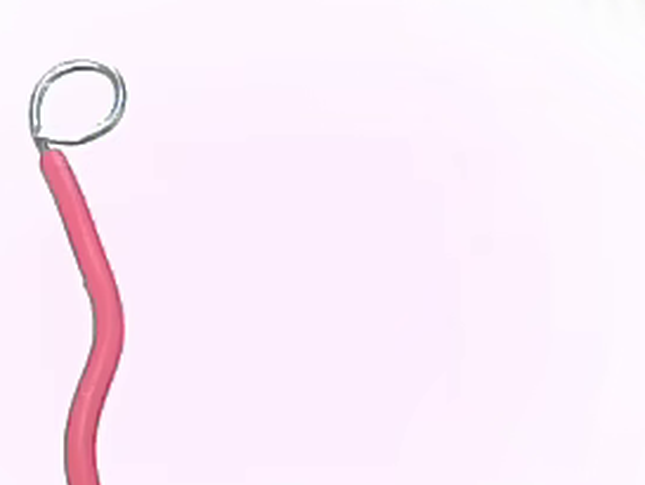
depth reading for the point at [327, 282]: 26.2 cm
camera depth of the point at [580, 483]: 24.8 cm
range the point at [407, 67] to the point at [343, 479]: 7.5 cm
range the point at [251, 344] to the point at [596, 313]: 5.6 cm
